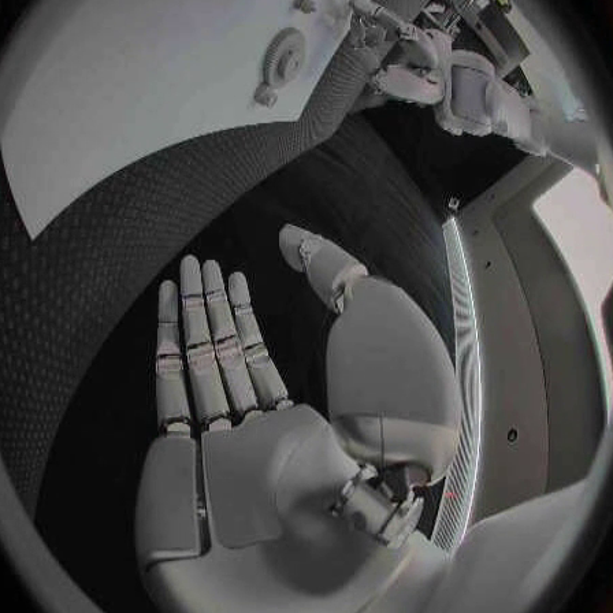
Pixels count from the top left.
Give the 3D distance separating the point at (259, 148) and the point at (182, 242). Approx. 168 millimeters.
does the point at (138, 196) sit closer to the lens than the point at (220, 141) does Yes.
Give me the depth of the point at (260, 142). Approx. 236 millimeters.
When you look at this picture and think about how far things are from the camera, which would you say is nearer, the point at (182, 242) or the point at (309, 132)? The point at (182, 242).
Who's farther from the camera here, the point at (144, 281) or the point at (259, 148)? The point at (259, 148).
Next, the distance between the point at (138, 196) and the point at (260, 142). Approx. 200 millimeters.
I need the actual distance from the point at (144, 281) to the point at (220, 141), not the on-screen one. Approx. 163 millimeters.
